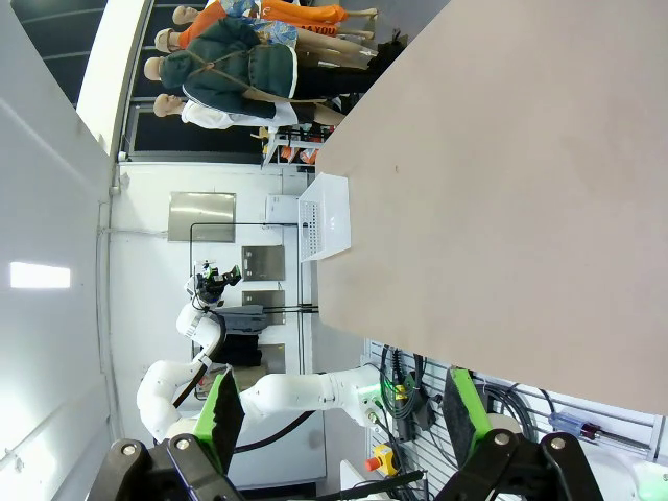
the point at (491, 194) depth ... 47.7 centimetres
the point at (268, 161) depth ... 352.8 centimetres
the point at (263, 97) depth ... 204.5 centimetres
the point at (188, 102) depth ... 219.5 centimetres
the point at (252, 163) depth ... 425.5 centimetres
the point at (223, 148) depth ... 413.6 centimetres
